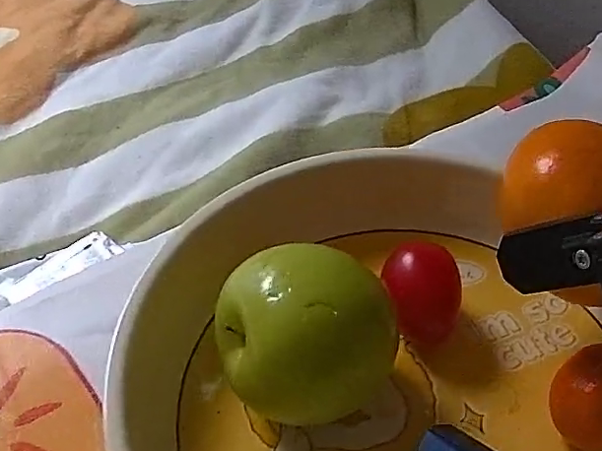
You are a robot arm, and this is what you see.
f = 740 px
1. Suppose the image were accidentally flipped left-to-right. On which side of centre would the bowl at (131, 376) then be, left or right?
right
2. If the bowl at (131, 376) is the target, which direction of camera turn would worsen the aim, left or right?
right
